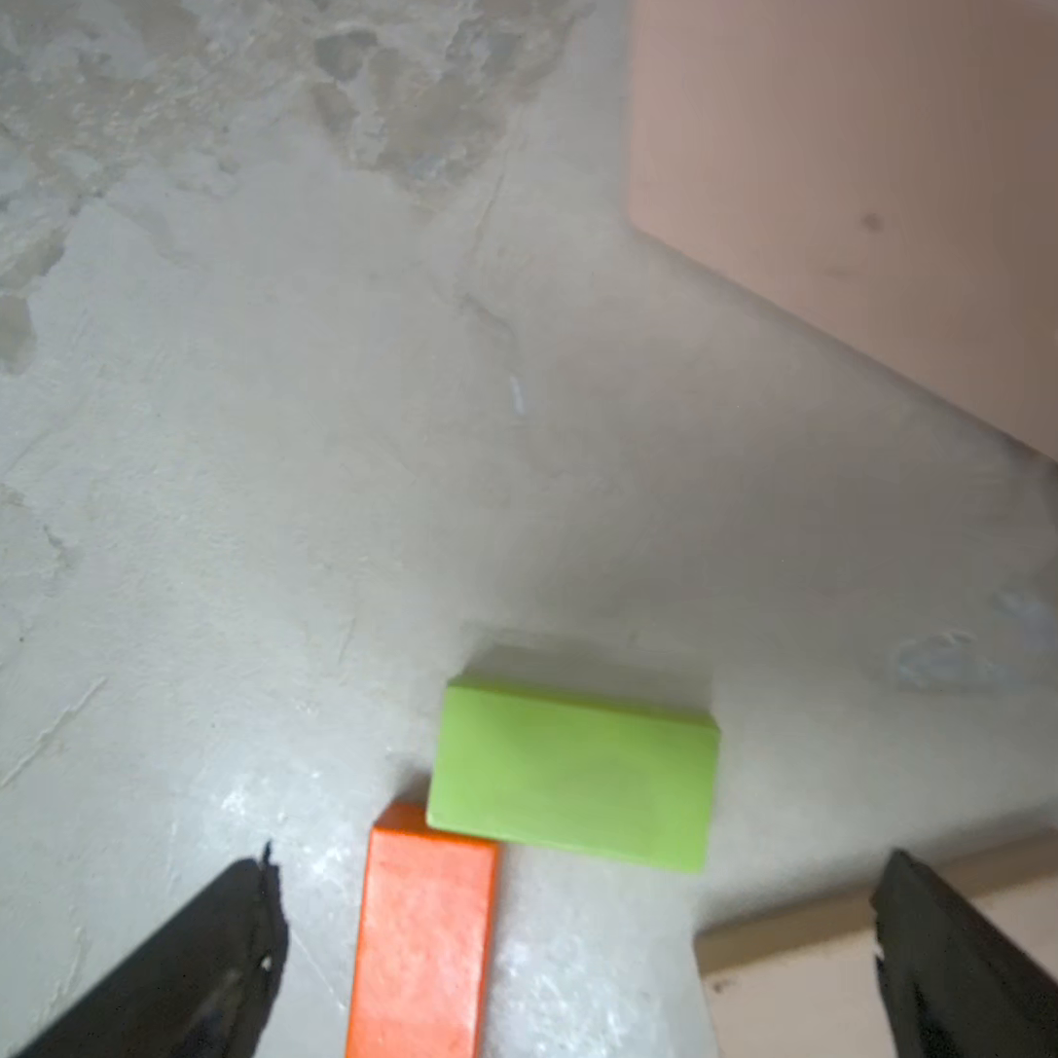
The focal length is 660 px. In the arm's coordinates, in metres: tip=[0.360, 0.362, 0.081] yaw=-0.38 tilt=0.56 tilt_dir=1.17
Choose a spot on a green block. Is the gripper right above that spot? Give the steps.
Green block: pixel (571, 773)
Spot straight below the gripper: (578, 815)
Error right in the picture: about -0.001 m
Error up in the picture: about 0.009 m
Picture right, in the arm's axes = (cos(yaw), sin(yaw)) = (cos(-0.38), sin(-0.38)) = (0.929, -0.371)
Picture up, in the arm's axes = (-sin(yaw), cos(yaw)) = (0.371, 0.929)
Move = error right * picture right + error up * picture up = -0.001 * (0.929, -0.371) + 0.009 * (0.371, 0.929) = (0.002, 0.009) m
Target = tip + move = (0.360, 0.362) + (0.002, 0.009) = (0.362, 0.371) m
Length of the move = sqrt(0.002^2 + 0.009^2) = 0.009 m
Lined up (within 0.02 m)? 0.009 < 0.02, so yes
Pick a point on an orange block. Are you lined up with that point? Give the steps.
Orange block: pixel (416, 1012)
Spot straight below the gripper: (578, 815)
Error right in the picture: about -0.036 m
Error up in the picture: about -0.042 m
Picture right, in the arm's axes = (cos(yaw), sin(yaw)) = (cos(-0.38), sin(-0.38)) = (0.929, -0.371)
Picture up, in the arm's axes = (-sin(yaw), cos(yaw)) = (0.371, 0.929)
Move = error right * picture right + error up * picture up = -0.036 * (0.929, -0.371) + (-0.042) * (0.371, 0.929) = (-0.049, -0.026) m
Target = tip + move = (0.360, 0.362) + (-0.049, -0.026) = (0.311, 0.336) m
Length of the move = sqrt((-0.049)^2 + (-0.026)^2) = 0.055 m
Lined up (within 0.02 m)? 0.055 >= 0.02, so no
